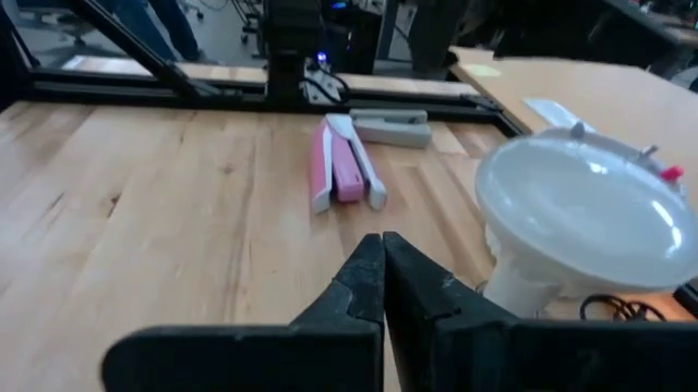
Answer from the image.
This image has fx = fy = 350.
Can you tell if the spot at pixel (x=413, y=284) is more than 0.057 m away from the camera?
Yes.
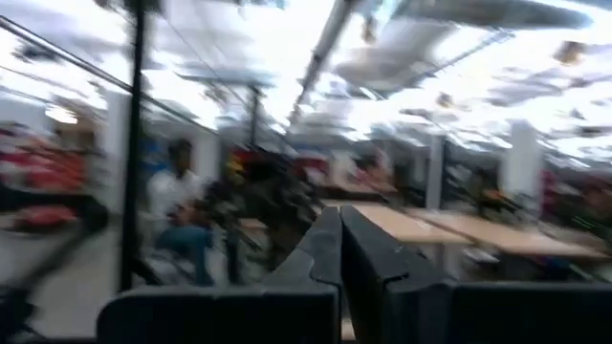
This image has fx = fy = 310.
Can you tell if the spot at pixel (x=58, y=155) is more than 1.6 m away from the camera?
Yes.
